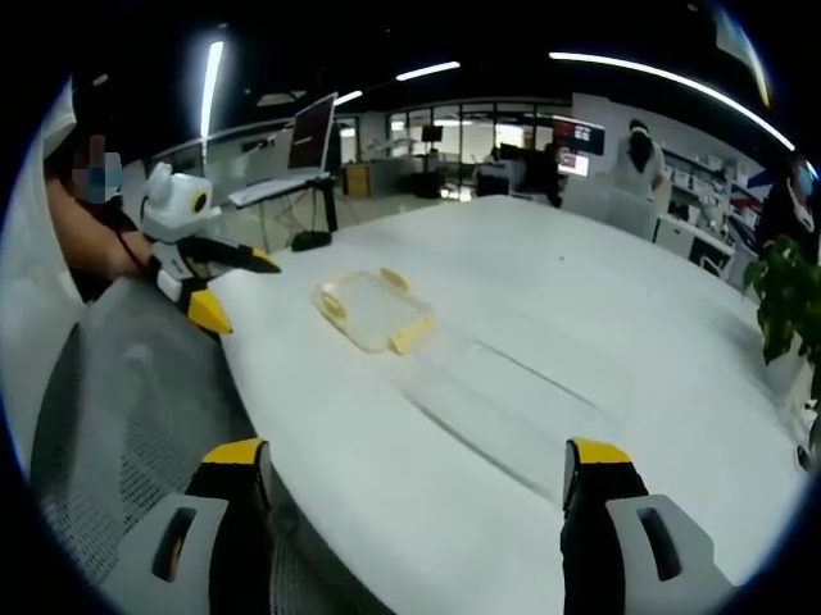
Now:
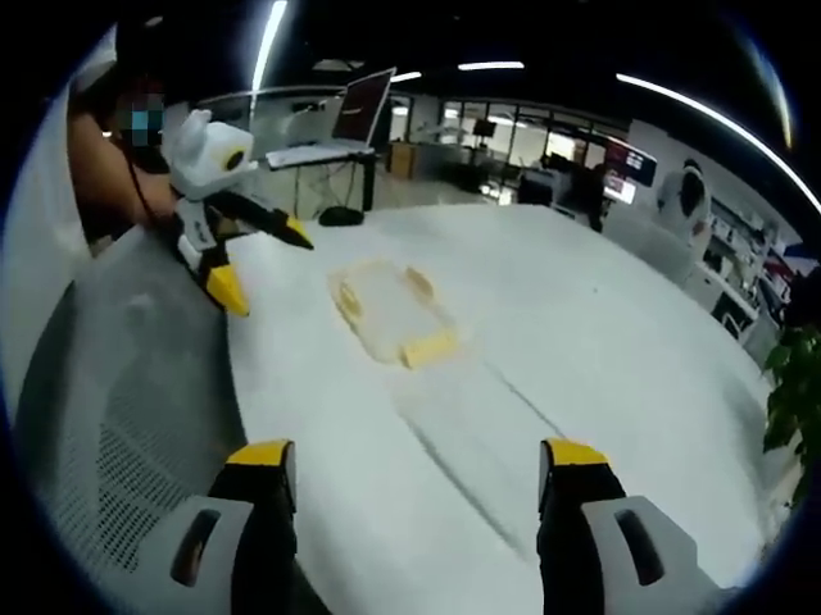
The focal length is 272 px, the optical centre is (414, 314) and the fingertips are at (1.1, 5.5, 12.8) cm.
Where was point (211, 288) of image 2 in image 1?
[193, 313]
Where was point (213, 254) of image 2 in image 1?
[192, 283]
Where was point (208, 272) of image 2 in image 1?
[189, 298]
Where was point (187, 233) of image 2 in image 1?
[166, 268]
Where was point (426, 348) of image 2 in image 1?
[410, 334]
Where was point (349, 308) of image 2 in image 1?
[334, 313]
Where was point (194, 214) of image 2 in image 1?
[170, 253]
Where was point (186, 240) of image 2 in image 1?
[165, 274]
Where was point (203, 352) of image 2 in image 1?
[205, 378]
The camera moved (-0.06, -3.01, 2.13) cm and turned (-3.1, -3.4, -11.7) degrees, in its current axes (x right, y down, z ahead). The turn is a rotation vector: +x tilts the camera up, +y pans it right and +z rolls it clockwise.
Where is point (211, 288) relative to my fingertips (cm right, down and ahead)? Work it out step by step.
In image 1: (193, 313)
Lens distortion: too large to triangulate
Estimated depth ≈ 18.8 cm
Right of the camera ≈ -17.8 cm
Down from the camera ≈ -2.2 cm
Offset = (right, down, depth) - fingertips = (-17.8, -2.2, 18.8) - (1.1, 5.5, 12.8) = (-18.9, -7.7, 6.0) cm
Between the fingers? no
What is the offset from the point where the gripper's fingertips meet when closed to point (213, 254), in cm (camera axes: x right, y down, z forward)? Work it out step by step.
In image 1: (192, 283)
Lens distortion: too large to triangulate
Estimated depth ≈ 18.7 cm
Right of the camera ≈ -17.7 cm
Down from the camera ≈ -5.3 cm
Offset = (right, down, depth) - fingertips = (-17.7, -5.3, 18.7) - (1.1, 5.5, 12.8) = (-18.8, -10.8, 5.9) cm
Between the fingers? no
